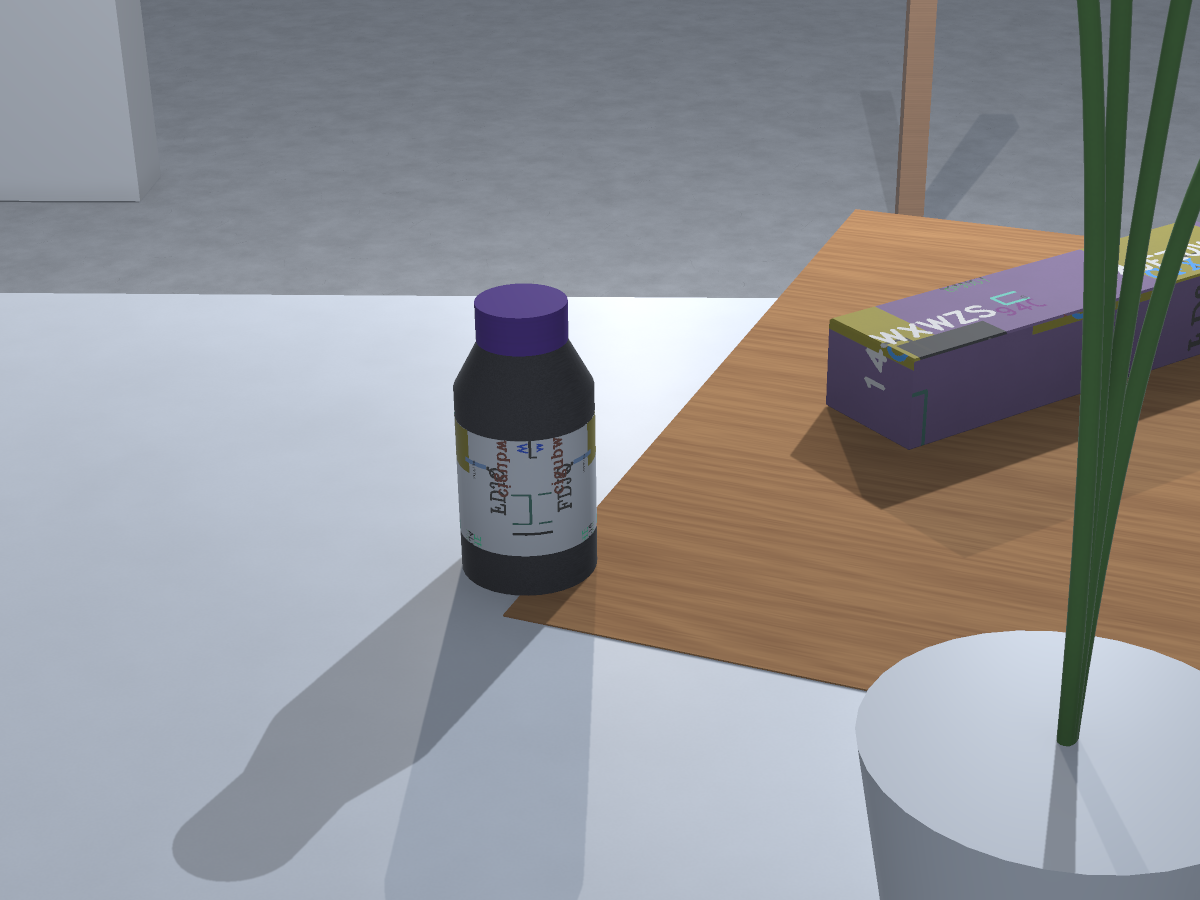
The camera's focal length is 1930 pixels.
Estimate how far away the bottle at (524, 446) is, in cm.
63.7
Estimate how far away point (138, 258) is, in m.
3.044
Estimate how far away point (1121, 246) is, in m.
0.818
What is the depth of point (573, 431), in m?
0.618
